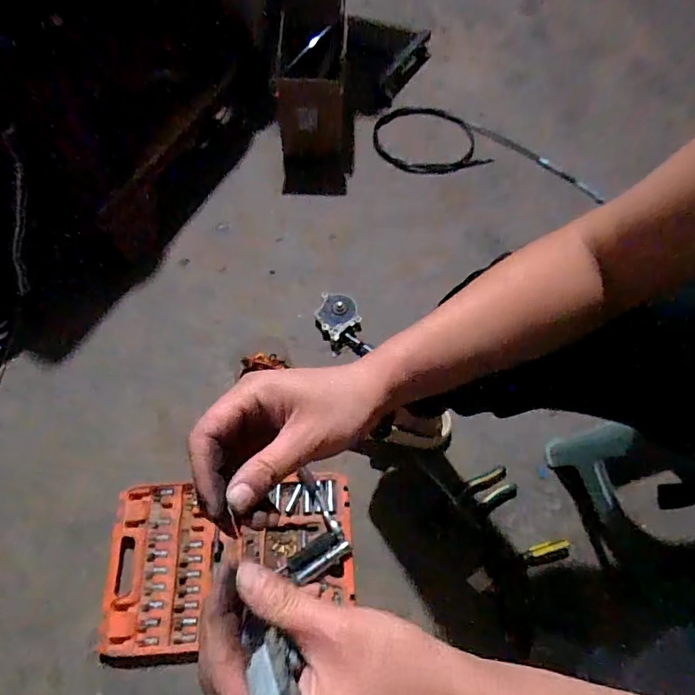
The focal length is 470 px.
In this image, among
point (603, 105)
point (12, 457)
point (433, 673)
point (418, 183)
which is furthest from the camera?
point (603, 105)

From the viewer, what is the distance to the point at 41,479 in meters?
0.781

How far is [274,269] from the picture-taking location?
1010 millimetres

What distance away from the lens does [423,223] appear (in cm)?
111.9

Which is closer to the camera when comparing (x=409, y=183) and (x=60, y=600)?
(x=60, y=600)

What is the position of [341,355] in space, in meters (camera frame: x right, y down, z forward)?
(-0.012, 0.017, 0.958)

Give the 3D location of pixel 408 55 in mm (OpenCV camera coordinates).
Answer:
(172, -827, 1331)

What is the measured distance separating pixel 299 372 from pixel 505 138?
1210 millimetres

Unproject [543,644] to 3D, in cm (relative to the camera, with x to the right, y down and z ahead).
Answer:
(29.5, 44.6, 70.7)

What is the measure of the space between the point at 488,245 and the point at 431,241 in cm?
13.2

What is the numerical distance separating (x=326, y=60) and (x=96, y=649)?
1.241 metres

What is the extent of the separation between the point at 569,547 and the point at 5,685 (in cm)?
88.0

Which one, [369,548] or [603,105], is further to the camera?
[603,105]

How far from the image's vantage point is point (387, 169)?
122.4cm

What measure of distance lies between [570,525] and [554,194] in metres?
0.775

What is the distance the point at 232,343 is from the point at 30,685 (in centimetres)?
61.0

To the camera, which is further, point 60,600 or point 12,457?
point 12,457

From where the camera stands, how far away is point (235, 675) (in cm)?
20.7

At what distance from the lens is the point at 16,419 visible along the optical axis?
0.931 m

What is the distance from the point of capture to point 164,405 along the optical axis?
2.887 feet

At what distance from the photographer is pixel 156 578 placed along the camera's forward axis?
75.9cm

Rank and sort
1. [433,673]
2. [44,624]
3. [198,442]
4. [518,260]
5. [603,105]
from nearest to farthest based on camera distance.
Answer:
1. [433,673]
2. [198,442]
3. [518,260]
4. [44,624]
5. [603,105]

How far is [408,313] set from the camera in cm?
98.6
